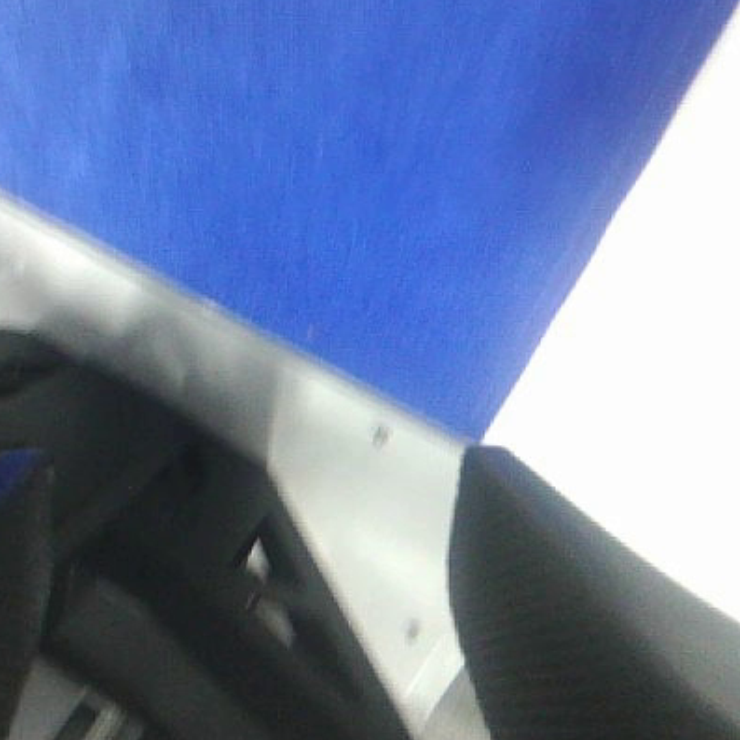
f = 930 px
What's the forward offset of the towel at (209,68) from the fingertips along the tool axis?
11.1 cm.
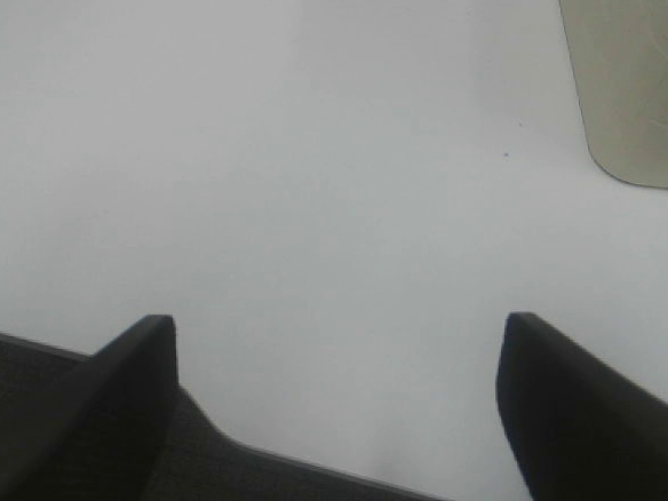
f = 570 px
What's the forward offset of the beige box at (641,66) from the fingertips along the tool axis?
26.0 cm.
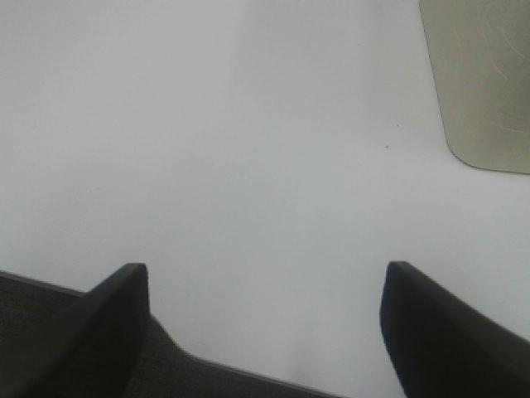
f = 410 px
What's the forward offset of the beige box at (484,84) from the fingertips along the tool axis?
26.0 cm.
